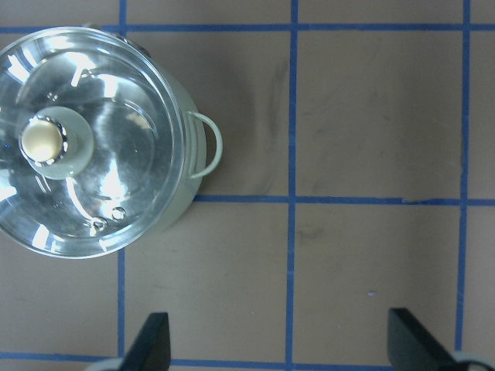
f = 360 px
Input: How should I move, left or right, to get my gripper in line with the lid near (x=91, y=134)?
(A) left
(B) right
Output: (A) left
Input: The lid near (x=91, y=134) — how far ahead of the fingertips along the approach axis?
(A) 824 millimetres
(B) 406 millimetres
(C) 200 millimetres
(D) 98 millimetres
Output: (C) 200 millimetres
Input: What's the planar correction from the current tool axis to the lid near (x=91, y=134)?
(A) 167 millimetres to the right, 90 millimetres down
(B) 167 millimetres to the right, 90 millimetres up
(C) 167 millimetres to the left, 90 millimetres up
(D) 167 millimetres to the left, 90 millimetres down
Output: (C) 167 millimetres to the left, 90 millimetres up
